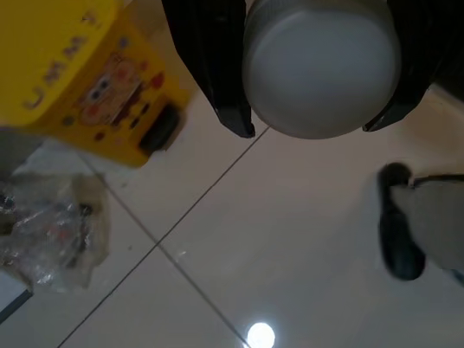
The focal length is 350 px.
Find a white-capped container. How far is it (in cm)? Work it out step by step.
Location: (320, 51)
Edge pixels: (243, 51), (400, 51)
Span in pixels = 400 - 243 = 157 px
True span ≈ 3.4 cm
Depth = focal length × true span / span in pixels = 350 × 3.4 / 157 = 7.6 cm
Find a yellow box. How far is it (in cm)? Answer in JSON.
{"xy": [68, 60], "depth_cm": 44.6}
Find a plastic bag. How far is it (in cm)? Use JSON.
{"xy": [50, 233], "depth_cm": 63.4}
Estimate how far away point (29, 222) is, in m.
0.637
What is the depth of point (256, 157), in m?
0.637
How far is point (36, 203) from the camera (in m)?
0.653
